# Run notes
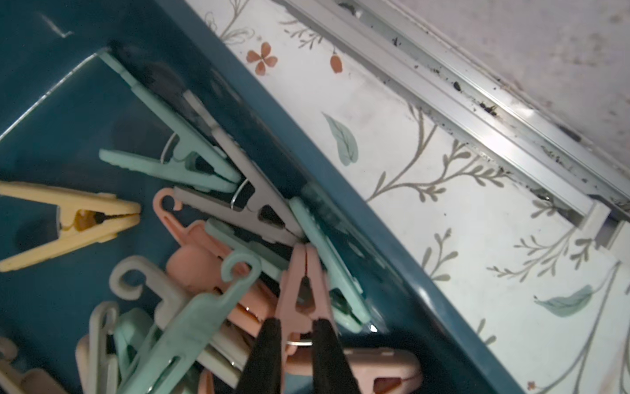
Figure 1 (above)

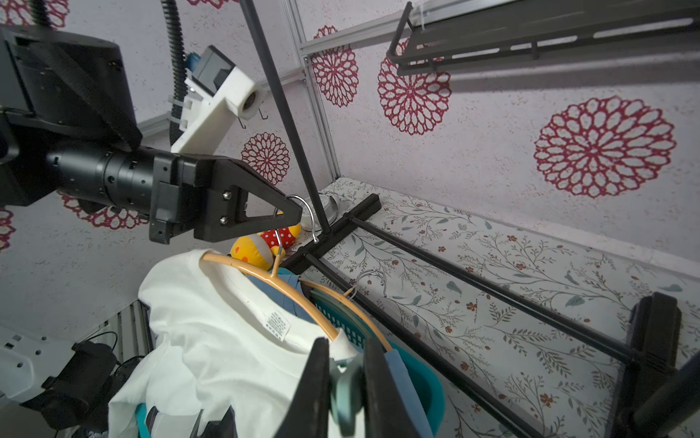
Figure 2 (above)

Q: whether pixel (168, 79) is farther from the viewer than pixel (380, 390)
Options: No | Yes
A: Yes
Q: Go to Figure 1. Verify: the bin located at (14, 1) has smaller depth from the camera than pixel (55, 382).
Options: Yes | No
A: Yes
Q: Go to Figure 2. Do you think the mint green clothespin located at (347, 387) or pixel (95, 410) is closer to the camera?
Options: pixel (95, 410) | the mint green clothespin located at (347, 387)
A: the mint green clothespin located at (347, 387)
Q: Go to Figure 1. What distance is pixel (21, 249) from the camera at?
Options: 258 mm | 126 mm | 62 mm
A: 126 mm
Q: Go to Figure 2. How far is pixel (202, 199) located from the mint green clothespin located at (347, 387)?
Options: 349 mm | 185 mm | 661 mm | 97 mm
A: 185 mm
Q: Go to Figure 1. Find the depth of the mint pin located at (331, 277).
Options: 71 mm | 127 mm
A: 127 mm
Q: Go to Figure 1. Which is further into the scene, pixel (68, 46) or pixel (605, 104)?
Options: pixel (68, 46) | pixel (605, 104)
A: pixel (605, 104)
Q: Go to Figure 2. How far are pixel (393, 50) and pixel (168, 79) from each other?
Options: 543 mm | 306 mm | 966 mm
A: 543 mm
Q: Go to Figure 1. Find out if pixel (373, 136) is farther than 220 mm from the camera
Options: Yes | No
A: No
